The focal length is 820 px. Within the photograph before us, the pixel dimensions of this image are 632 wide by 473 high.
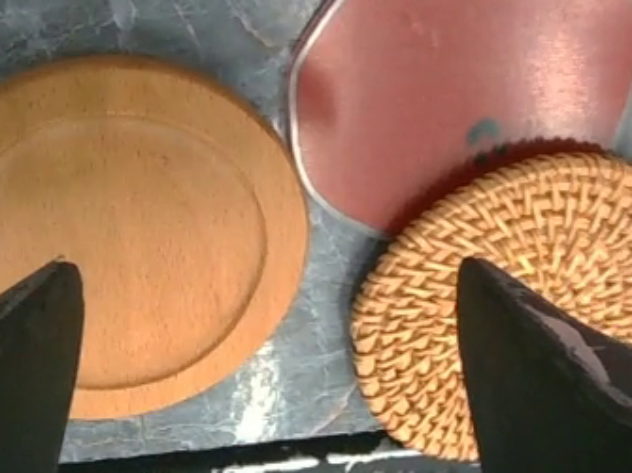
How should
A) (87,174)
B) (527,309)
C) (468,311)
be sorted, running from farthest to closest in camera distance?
(87,174) > (468,311) > (527,309)

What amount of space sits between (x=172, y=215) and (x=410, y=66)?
62 millimetres

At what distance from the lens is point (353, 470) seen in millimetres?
241

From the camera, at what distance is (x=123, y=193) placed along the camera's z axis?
0.566 ft

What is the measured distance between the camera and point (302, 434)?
230mm

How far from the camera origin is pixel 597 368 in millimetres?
97

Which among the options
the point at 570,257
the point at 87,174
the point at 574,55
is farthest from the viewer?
the point at 570,257

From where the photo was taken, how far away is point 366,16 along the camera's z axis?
173 mm

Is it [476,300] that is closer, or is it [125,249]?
[476,300]

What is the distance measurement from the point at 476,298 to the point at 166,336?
86 millimetres

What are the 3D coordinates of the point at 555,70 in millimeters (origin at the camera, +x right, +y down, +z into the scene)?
(56, -39, 193)

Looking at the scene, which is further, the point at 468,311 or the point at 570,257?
the point at 570,257

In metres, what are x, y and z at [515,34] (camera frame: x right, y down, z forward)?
(0.045, -0.046, 0.186)

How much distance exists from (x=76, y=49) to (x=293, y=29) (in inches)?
1.78

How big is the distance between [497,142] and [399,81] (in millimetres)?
32

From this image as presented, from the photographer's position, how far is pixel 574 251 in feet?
0.699

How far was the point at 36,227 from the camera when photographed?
0.171 meters

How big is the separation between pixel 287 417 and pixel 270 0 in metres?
0.114

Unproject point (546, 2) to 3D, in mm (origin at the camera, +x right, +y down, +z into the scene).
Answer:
(52, -53, 184)

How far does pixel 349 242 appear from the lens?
0.202 meters

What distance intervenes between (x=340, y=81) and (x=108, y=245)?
0.205ft

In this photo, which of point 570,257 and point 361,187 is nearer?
point 361,187

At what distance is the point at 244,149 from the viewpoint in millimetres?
176
